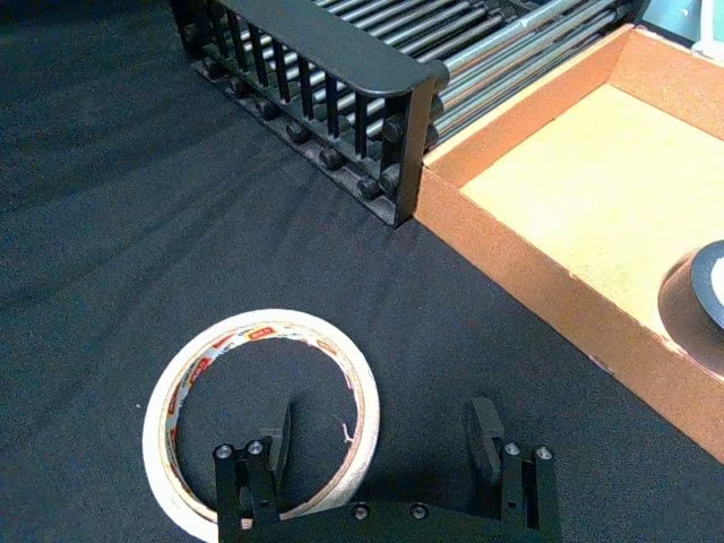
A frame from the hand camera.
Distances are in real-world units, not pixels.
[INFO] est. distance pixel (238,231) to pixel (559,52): 0.214 meters
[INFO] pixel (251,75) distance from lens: 0.290 meters
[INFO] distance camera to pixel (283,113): 0.289 meters
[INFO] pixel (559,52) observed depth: 0.261 meters
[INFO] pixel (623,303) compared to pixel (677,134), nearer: pixel (623,303)
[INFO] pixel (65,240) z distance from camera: 0.237 meters
